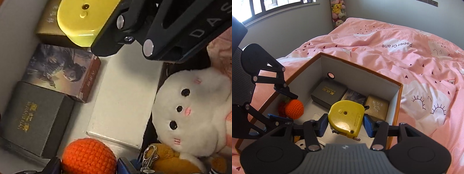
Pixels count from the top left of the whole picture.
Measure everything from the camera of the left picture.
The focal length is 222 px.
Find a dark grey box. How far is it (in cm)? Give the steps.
Pixel: (34, 122)
Edge pixels: (23, 152), (46, 88)
Apparent span = sqrt((46 - 23)**2 + (152 - 88)**2) = 68 px
Real span ~ 7.9 cm
Depth = focal length * real span / apparent span = 222 * 7.9 / 68 = 25.8 cm
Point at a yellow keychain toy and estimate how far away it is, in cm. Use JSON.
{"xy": [167, 159], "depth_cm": 16.6}
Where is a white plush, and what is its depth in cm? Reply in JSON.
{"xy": [194, 107], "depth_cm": 15.9}
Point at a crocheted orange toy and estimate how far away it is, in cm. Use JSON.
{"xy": [89, 163], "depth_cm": 14.3}
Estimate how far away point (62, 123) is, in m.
0.252
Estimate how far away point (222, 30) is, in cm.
6.4
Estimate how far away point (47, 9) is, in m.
0.269
